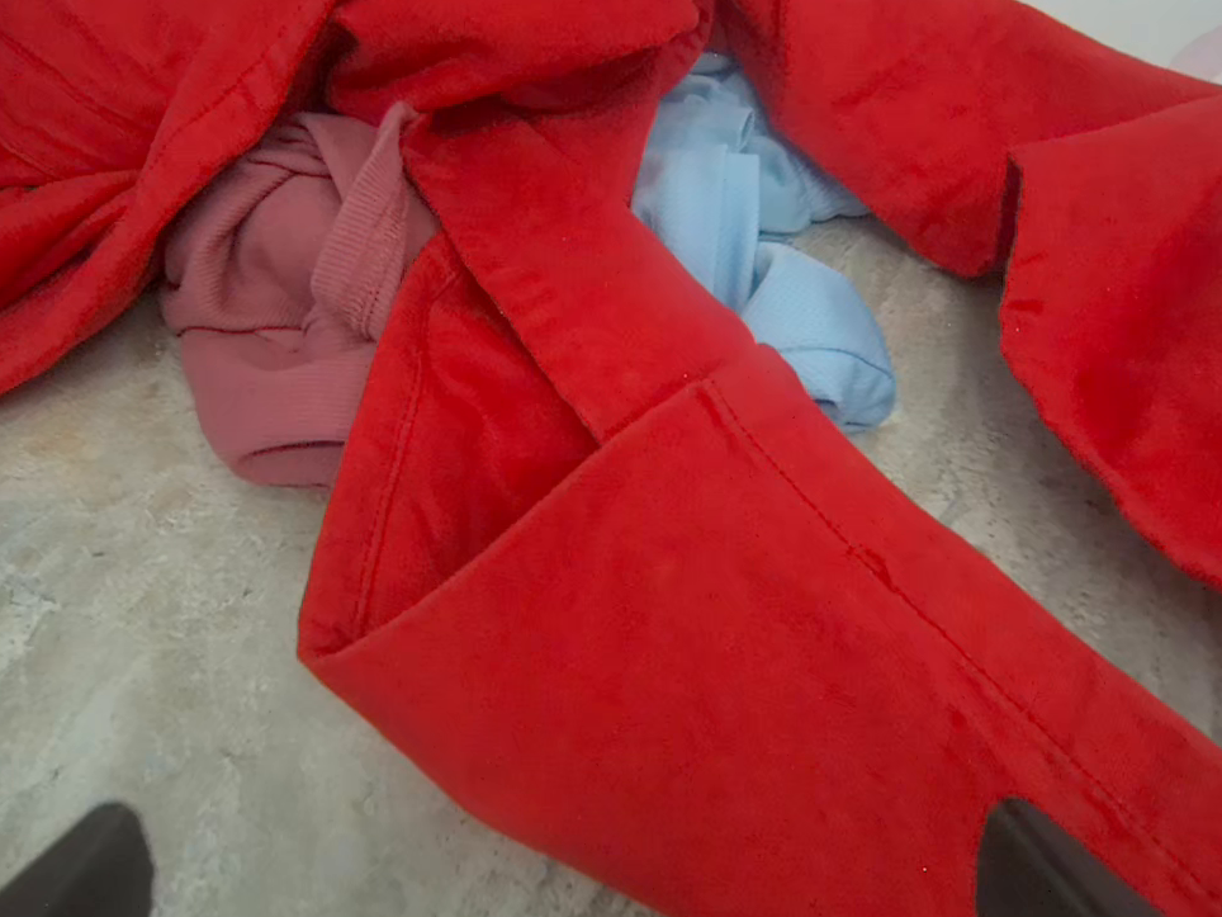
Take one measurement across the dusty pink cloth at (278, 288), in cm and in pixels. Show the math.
Real size ≈ 10.3 cm
Edge pixels: (213, 449), (349, 118)
Size in the image = √((349 − 213)² + (449 − 118)²) = 358 px
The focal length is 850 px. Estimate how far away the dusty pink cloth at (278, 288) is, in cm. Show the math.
Depth = focal length × real size / size in the image = 850 × 10.3 / 358 = 24.5 cm
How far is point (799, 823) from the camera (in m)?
0.15
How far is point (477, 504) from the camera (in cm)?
20.7
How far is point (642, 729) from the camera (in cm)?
16.3
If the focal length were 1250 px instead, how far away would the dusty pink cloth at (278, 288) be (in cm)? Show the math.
Depth = focal length × real size / size in the image = 1250 × 10.3 / 358 = 36.0 cm
